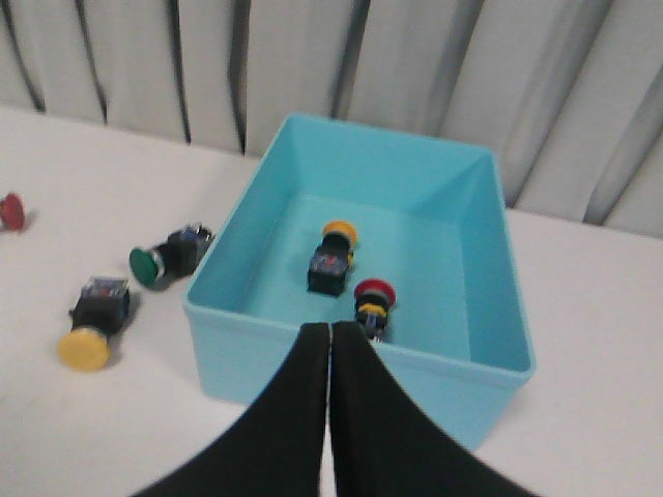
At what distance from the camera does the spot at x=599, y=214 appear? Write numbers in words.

Six hundred fifty-nine millimetres

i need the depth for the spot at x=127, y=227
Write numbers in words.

Five hundred fifty-six millimetres

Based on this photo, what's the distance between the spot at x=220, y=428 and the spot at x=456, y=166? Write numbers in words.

Three hundred seventy-two millimetres

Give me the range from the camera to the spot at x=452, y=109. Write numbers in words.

Five hundred eighty-four millimetres

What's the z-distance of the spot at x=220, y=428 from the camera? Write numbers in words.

Three hundred eighty-five millimetres

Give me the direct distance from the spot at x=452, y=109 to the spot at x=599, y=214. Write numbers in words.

Two hundred forty-eight millimetres

